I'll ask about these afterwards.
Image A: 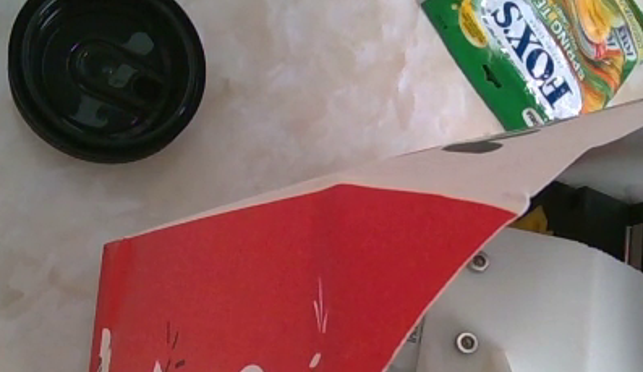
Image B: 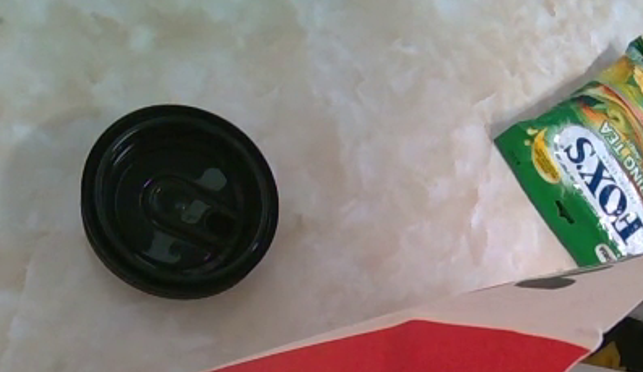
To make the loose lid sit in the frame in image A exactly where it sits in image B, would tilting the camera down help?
no

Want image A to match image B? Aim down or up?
up

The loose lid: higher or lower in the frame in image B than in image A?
lower

